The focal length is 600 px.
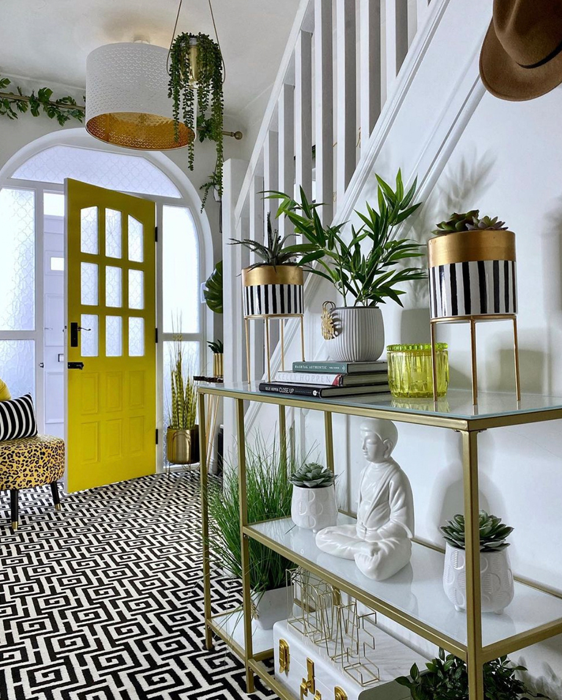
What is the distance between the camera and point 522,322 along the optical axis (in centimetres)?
137

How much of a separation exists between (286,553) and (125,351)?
10.6 ft

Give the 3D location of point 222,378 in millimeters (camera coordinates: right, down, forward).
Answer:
(-405, 200, 4199)

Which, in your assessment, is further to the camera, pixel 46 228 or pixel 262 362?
pixel 46 228

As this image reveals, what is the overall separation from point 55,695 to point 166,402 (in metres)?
3.31

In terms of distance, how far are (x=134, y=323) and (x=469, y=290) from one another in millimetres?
3813

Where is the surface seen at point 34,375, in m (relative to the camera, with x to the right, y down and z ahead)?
(-1.91, 0.19, 4.68)

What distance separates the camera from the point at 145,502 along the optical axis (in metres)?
3.90

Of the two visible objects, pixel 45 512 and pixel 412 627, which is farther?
pixel 45 512

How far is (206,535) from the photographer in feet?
6.57

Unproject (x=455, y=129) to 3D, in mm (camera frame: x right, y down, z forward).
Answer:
(443, -562, 1538)

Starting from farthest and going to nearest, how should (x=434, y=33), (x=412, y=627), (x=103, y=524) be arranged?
(x=103, y=524) > (x=434, y=33) > (x=412, y=627)

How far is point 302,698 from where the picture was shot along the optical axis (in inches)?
61.8

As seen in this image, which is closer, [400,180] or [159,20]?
[400,180]

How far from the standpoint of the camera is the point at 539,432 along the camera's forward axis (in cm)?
131

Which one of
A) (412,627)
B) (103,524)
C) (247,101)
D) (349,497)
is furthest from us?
(247,101)

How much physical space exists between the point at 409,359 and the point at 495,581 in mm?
468

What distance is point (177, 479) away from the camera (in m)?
4.54

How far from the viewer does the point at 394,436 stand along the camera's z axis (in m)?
1.45

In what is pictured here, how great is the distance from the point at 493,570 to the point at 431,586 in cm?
20

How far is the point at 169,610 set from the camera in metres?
2.31

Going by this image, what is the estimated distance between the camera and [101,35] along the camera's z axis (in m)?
3.78

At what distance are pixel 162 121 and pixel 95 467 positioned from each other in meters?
2.37
